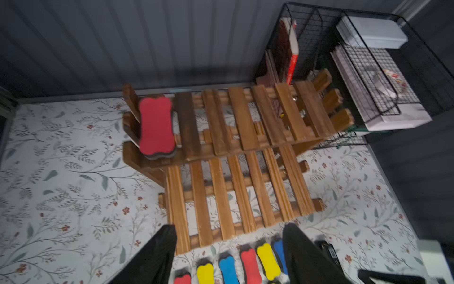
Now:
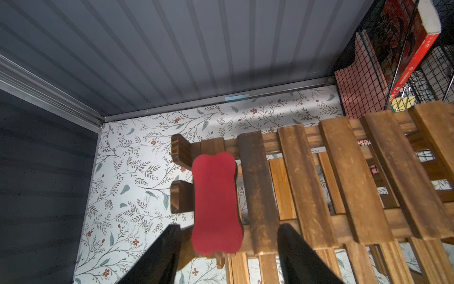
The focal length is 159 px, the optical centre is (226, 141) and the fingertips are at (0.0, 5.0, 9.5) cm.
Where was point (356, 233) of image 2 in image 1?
[242, 145]
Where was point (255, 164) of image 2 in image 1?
[186, 110]
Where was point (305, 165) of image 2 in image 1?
[217, 111]
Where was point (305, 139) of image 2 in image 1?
[218, 98]
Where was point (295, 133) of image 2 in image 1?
[212, 94]
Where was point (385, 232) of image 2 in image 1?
[256, 143]
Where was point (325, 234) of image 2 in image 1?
[226, 146]
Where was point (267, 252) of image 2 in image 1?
[192, 158]
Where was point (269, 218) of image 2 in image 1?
[193, 140]
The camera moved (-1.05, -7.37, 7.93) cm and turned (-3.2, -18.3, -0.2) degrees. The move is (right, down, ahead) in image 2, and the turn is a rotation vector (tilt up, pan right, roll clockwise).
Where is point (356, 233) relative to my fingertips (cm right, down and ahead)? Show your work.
Match in image 1: (242, 145)
Lens distortion: small
With the camera's turn undone = (242, 145) rotated by (3.2, 18.3, 0.2) degrees = (297, 136)
Disparity in y = 136 − 233 = -97 px
Pixels from centre = 136 − 141 = -5 px
Depth = (focal length × move down − pixels from centre × move ahead) ÷ disparity = (159 × (-7.37) − (-5) × 7.93) ÷ (-97) = (-1171.83 − (-39.65)) ÷ (-97) = -1132.18 ÷ (-97) = 11.7 cm
Right of the camera ≈ 9.6 cm
Down from the camera ≈ 6.4 cm
Offset = (right, down, depth) − fingertips = (9.6, 6.4, 11.7) − (0.0, 5.0, 9.5) = (9.6, 1.4, 2.2) cm
Between the fingers? no
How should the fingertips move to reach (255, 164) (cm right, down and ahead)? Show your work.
Match in image 1: (186, 110)
Lens distortion: small
With the camera's turn undone = (186, 110) rotated by (3.2, 18.3, 0.2) degrees = (238, 102)
Disparity in y = 102 − 164 = -62 px
Pixels from centre = 102 − 141 = -39 px
Depth = (focal length × move down − pixels from centre × move ahead) ÷ disparity = (159 × (-7.37) − (-39) × 7.93) ÷ (-62) = (-1171.83 − (-309.27)) ÷ (-62) = -862.56 ÷ (-62) = 13.9 cm
Right of the camera = (x − centre x) × depth ÷ focal length = (255 − 226) × 13.9 ÷ 159 = 2.5 cm
Down from the camera = (y − centre y) × depth ÷ focal length = (164 − 141) × 13.9 ÷ 159 = 2.0 cm
Offset = (right, down, depth) − fingertips = (2.5, 2.0, 13.9) − (0.0, 5.0, 9.5) = (2.5, -3.0, 4.4) cm
Between the fingers? no
